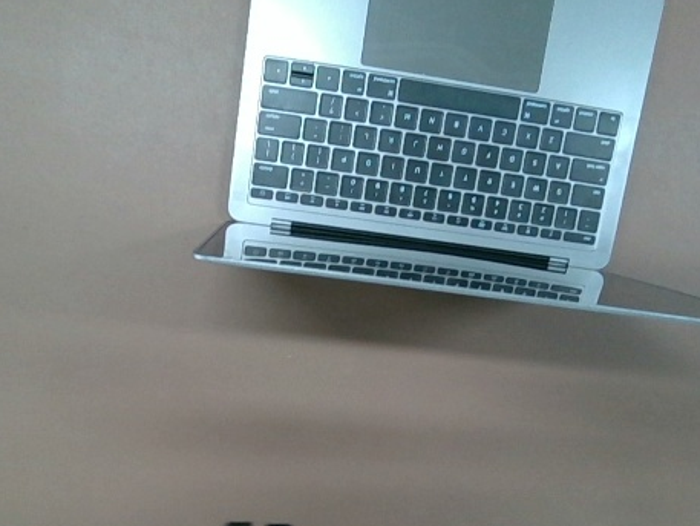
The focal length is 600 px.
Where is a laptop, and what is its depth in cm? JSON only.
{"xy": [438, 114], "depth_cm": 44.0}
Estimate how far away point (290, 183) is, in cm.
44.3
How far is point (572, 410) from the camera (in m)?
0.49
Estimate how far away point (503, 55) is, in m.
0.44
